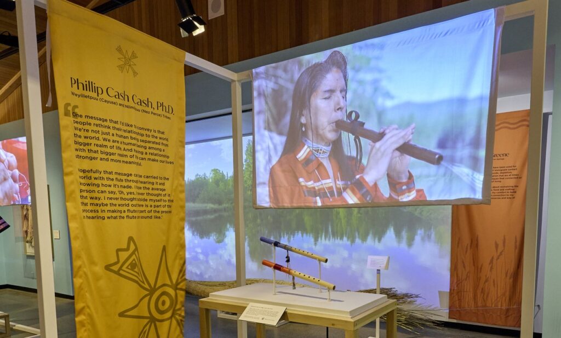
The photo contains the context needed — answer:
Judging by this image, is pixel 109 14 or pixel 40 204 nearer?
pixel 40 204

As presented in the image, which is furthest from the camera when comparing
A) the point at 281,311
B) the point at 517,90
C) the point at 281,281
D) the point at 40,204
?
the point at 281,281

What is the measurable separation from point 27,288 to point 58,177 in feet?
3.17

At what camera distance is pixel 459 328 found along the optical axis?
370 cm

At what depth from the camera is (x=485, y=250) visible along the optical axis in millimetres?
3467

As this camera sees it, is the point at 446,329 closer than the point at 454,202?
No

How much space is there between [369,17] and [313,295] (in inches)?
91.9

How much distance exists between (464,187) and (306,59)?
4.09 feet

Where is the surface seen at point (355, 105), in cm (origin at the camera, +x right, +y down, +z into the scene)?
(46, -39, 231)

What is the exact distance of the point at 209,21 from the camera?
4.20 m

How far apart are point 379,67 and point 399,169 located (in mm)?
616

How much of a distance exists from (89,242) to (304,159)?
1362 mm

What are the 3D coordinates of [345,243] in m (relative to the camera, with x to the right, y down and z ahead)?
(0.75, 0.86, 4.35)

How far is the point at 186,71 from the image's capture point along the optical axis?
14.7ft

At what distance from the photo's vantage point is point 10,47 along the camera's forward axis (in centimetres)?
317

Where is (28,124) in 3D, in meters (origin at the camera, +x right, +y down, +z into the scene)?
(-0.99, -0.17, 1.49)

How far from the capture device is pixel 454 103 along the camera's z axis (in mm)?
2021

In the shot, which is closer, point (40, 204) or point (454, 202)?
point (40, 204)

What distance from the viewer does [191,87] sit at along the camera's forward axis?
441 centimetres

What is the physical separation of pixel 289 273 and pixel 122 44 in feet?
5.05

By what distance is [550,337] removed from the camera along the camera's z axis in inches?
107

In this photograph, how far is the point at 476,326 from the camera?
363cm

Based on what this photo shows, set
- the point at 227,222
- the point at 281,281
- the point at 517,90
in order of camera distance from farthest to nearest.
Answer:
the point at 227,222, the point at 281,281, the point at 517,90
